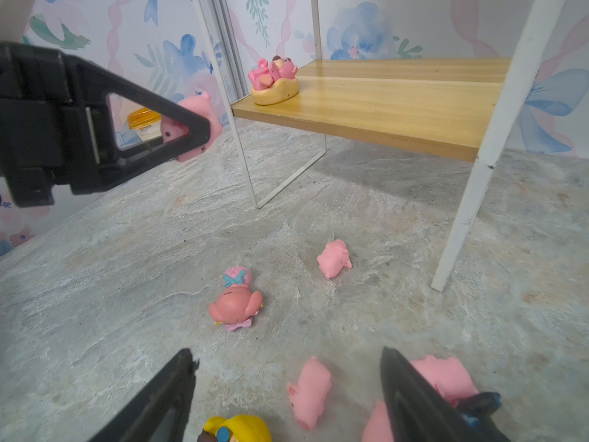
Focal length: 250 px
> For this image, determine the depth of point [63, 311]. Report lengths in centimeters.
approx. 33.7 centimeters
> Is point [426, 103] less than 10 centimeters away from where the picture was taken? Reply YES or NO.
NO
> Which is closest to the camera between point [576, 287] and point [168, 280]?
point [576, 287]
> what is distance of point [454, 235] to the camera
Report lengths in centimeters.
approx. 21.7 centimeters
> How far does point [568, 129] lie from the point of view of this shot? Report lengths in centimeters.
approx. 40.0 centimeters
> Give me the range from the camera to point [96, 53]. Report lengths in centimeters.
approx. 51.7 centimeters
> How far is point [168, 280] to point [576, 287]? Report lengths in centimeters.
approx. 47.1 centimeters
